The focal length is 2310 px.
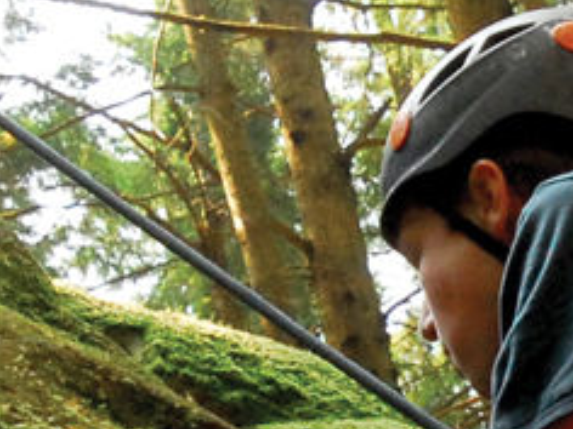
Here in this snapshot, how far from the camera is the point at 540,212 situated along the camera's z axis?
3065 millimetres

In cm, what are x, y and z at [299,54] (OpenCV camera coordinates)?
(8, -78, 1135)

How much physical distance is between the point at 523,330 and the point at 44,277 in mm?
2221

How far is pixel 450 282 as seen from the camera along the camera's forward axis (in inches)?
143

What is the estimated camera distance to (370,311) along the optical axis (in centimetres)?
1066

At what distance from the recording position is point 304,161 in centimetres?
1126

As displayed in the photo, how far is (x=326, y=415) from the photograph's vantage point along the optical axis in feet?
21.1

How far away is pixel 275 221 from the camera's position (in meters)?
11.6

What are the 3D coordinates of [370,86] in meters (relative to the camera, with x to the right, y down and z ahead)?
(0.59, -0.87, 15.71)

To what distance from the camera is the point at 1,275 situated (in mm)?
4778

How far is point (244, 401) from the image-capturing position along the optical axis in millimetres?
6344

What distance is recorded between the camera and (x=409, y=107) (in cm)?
397

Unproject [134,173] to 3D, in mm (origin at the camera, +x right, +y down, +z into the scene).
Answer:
(-1042, -287, 16476)
